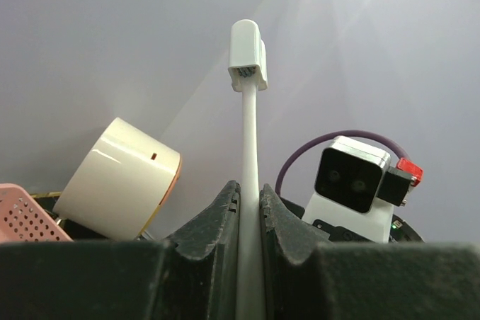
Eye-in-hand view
How wide must the gripper open to fit around the white mug?
Answer: 6.6 inches
